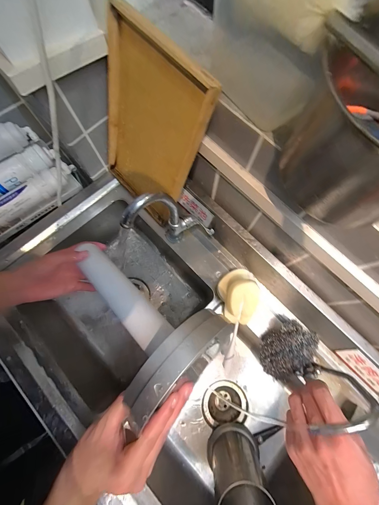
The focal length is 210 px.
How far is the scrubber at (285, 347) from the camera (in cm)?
37.3
